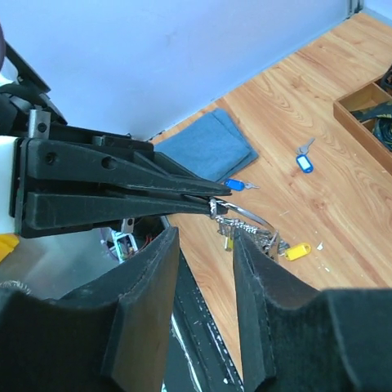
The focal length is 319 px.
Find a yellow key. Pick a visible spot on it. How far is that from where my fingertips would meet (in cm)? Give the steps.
Where the fingertips would meet: at (205, 236), depth ~ 14.9 cm
Yellow key: at (296, 251), depth ~ 56.4 cm
Forward = object depth - fingertip depth = 56.4 - 14.9 = 41.5 cm
Right of the fingertips ~ 14.5 cm
Down from the fingertips ~ 8.2 cm
Straight-line distance = sqrt(forward**2 + right**2 + down**2) = sqrt(41.5**2 + 14.5**2 + 8.2**2) = 44.7 cm
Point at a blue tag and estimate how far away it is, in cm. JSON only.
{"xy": [305, 164], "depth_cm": 65.1}
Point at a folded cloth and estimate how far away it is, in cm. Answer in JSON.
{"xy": [209, 145], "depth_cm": 73.4}
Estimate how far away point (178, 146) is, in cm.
77.4
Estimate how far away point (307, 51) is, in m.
0.829
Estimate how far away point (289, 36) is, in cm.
86.4
